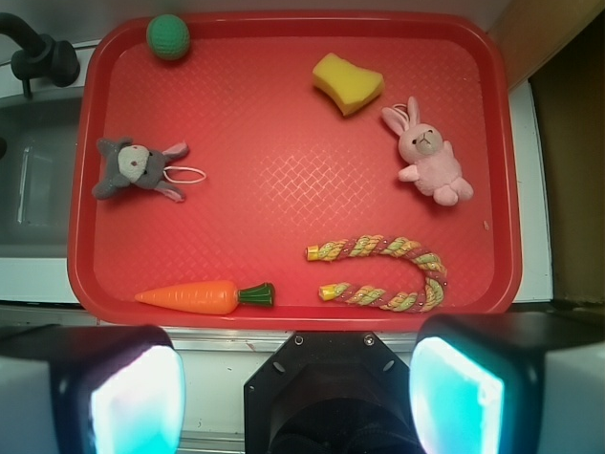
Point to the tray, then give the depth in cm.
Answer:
(284, 55), 32.7 cm

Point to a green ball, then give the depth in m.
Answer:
[169,37], 0.300 m

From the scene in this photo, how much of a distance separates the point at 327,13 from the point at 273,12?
0.184 feet

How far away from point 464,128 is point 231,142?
236 millimetres

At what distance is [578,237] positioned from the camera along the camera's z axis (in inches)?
11.14

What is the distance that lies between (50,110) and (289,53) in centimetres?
27.2

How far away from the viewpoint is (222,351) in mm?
295

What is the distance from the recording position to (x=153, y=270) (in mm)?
298

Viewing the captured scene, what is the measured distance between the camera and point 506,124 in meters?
0.307

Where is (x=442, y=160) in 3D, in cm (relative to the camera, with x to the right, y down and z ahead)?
(12.8, -6.1, 29.0)

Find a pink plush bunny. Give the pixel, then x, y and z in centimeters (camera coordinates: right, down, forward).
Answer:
(428, 156), at (11.6, -6.5, 29.2)

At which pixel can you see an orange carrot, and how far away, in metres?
(199, 296), 0.280 metres

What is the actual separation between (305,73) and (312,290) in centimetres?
22.1

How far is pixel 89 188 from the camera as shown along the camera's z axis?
0.298 meters

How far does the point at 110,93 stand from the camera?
319 mm

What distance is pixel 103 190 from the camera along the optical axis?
274 millimetres

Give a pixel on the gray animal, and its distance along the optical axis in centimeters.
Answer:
(138,170), 27.1 centimeters

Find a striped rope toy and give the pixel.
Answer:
(401,301)

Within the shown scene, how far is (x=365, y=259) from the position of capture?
30.2 cm

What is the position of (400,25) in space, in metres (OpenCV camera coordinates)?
(0.104, -0.212, 0.324)
